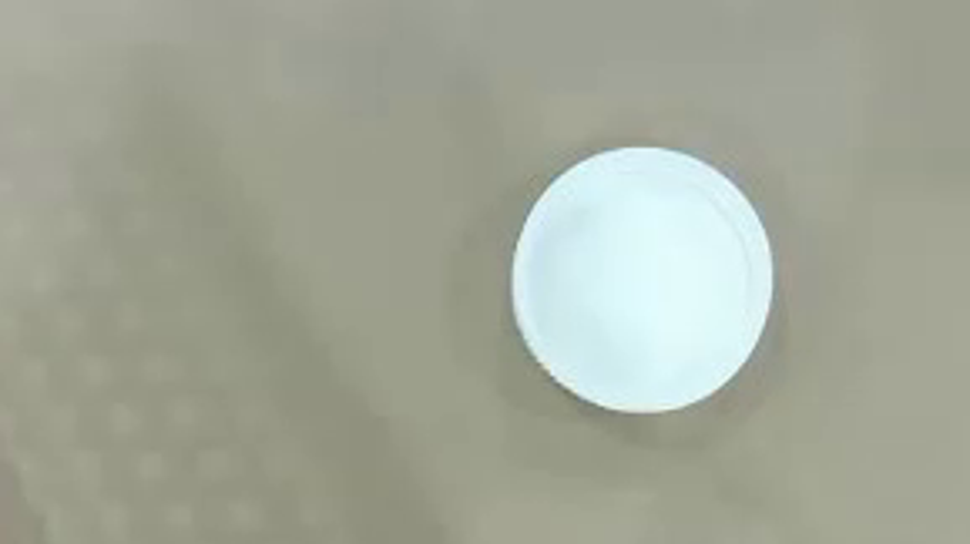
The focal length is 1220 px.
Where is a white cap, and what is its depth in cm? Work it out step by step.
Position in the image: (646, 270)
Edge pixels: (641, 149), (641, 411)
Size in pixels = 411 − 149 = 262 px
Actual size ≈ 5.3 cm
Depth = focal length × actual size / size in pixels = 1220 × 5.3 / 262 = 24.7 cm
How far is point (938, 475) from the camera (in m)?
0.237
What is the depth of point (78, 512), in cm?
25.4
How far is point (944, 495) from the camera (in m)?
0.236
